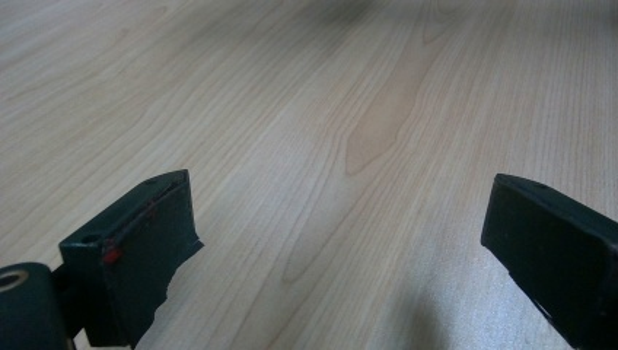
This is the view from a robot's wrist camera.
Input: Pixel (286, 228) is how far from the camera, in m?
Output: Roughly 0.138 meters.
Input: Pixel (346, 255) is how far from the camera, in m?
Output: Roughly 0.128 meters.
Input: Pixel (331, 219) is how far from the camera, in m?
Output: Roughly 0.139 meters.
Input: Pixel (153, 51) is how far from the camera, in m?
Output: Roughly 0.234 meters.
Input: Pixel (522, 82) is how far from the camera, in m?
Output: Roughly 0.188 meters.
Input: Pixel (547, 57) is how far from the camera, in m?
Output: Roughly 0.202 meters.
